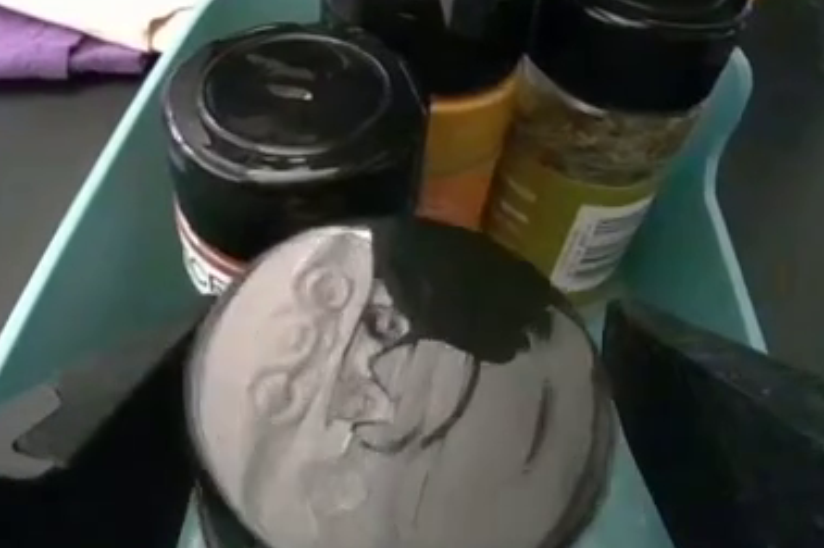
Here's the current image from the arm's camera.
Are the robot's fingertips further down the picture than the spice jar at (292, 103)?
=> Yes.
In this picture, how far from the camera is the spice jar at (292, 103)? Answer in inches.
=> Approximately 4.5 inches.
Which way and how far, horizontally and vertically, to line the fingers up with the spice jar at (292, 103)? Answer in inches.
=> Left: 0.6 inches, up: 1.3 inches.
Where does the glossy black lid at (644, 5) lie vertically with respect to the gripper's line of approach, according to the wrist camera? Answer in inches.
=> Up: 1.8 inches.
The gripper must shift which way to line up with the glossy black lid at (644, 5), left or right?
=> Right.
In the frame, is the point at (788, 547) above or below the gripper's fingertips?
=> Below.
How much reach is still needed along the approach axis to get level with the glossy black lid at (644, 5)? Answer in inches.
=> Approximately 2.0 inches.
